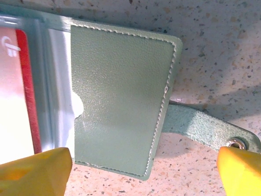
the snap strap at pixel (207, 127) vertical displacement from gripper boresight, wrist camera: 0.5 centimetres up.
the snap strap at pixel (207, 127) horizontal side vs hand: Right.
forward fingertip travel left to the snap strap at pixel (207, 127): 1.9 centimetres.
